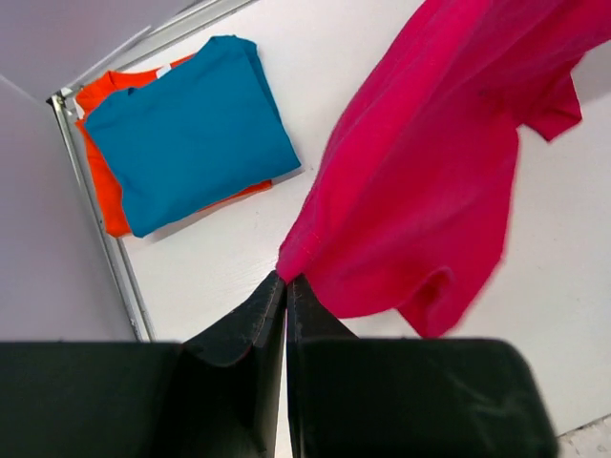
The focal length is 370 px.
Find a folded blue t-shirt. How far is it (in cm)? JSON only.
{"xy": [192, 143], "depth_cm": 48.5}
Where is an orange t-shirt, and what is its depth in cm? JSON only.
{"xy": [100, 191], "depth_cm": 51.4}
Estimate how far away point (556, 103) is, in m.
0.458
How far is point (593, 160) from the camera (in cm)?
45.3
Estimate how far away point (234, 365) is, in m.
0.042
